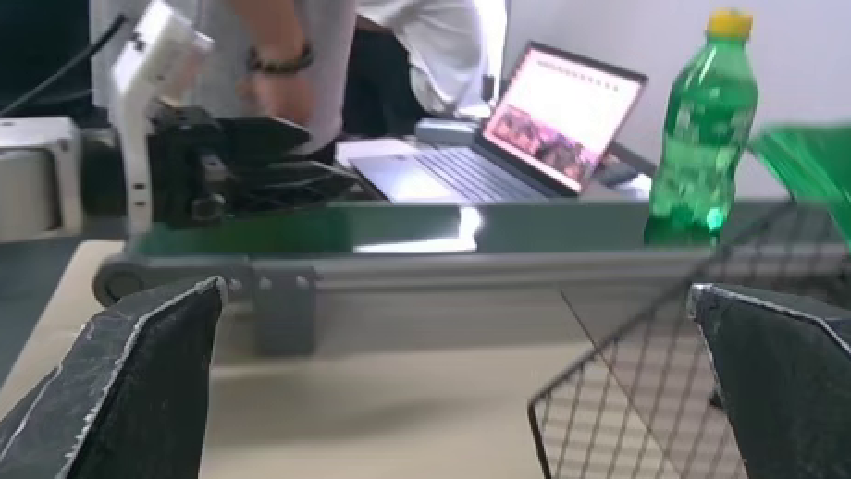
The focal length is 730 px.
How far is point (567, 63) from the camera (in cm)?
115.6
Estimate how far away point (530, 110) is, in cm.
121.4
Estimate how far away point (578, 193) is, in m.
1.096
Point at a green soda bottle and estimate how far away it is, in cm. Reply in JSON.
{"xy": [715, 91], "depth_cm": 53.7}
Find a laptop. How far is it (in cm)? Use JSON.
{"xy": [546, 139], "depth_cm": 116.5}
